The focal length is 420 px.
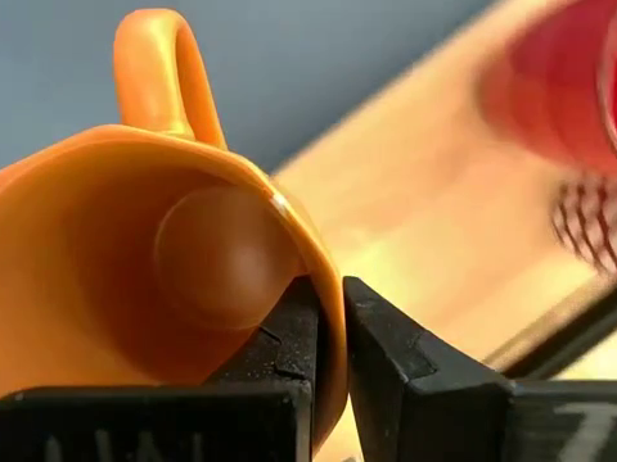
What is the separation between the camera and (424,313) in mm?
285

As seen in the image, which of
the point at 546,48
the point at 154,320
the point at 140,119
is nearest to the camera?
the point at 140,119

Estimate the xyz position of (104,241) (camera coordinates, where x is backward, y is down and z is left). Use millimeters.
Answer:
(-130, 3, 64)

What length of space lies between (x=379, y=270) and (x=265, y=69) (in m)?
0.15

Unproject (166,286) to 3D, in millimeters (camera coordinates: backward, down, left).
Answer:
(-153, 21, 52)

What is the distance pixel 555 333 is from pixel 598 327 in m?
0.04

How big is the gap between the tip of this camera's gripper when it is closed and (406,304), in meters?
0.18

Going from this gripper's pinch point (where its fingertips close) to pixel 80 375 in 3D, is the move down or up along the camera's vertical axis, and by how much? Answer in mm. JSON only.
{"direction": "down", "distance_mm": 20}

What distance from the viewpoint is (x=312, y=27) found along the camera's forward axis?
0.28 metres

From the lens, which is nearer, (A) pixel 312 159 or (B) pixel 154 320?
(B) pixel 154 320

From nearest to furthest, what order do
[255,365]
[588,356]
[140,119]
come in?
1. [255,365]
2. [140,119]
3. [588,356]

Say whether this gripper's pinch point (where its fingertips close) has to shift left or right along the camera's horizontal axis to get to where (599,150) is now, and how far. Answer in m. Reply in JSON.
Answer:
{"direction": "right", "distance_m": 0.114}

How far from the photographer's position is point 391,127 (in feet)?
0.83

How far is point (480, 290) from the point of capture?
28.7 cm

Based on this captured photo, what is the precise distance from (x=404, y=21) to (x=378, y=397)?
28.1cm

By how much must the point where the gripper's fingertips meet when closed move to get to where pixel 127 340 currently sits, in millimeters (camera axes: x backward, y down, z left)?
(-22, 16, 66)

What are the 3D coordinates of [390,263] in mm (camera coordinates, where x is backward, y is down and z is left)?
(-274, 21, -53)

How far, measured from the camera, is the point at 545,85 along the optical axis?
0.645 ft

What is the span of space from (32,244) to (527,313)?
0.983ft

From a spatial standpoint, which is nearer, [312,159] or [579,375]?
[312,159]

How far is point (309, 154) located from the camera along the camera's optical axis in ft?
0.82

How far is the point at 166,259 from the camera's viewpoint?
0.15 m

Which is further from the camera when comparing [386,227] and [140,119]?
[386,227]

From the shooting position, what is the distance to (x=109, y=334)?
0.419 feet

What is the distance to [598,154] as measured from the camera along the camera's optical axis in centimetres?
18.0

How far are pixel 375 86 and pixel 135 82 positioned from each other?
219 millimetres

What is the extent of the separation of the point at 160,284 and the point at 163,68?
0.08 m
